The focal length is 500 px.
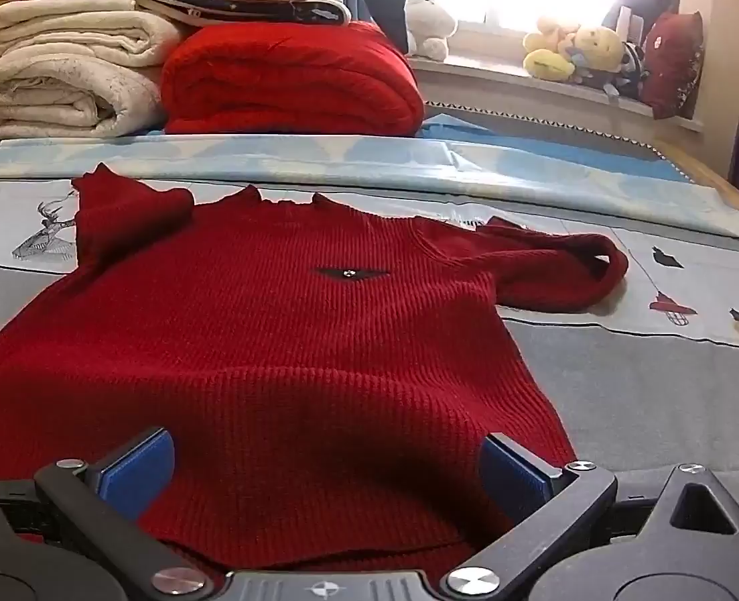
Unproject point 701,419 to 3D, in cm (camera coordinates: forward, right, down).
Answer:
(39.8, 32.3, 10.9)

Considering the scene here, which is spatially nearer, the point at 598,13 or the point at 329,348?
the point at 329,348

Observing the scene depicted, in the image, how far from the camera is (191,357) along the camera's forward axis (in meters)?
0.418

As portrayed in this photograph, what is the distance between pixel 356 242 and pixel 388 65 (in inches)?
21.37

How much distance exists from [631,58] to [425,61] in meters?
0.718

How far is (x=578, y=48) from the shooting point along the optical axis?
4.575 ft

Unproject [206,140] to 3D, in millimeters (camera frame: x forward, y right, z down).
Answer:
(999, -343, -345)

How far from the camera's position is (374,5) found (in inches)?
42.43

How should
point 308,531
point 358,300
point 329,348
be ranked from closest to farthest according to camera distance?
point 308,531 → point 329,348 → point 358,300

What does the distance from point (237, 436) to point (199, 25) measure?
107.0 centimetres

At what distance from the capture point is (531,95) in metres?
1.418

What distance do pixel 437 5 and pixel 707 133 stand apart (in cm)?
97.9

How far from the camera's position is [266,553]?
269 millimetres

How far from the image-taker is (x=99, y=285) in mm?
509

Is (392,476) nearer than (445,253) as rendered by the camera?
Yes

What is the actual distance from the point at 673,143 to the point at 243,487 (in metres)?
1.683

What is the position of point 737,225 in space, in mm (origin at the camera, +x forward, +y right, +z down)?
(857, 794, -167)

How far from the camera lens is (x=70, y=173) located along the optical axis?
82.2 cm

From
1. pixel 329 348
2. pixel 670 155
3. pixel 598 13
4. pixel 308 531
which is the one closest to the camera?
pixel 308 531

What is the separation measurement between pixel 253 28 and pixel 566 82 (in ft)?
3.257

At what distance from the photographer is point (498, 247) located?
639 millimetres

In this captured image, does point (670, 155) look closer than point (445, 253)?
No

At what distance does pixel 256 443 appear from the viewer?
1.036 ft
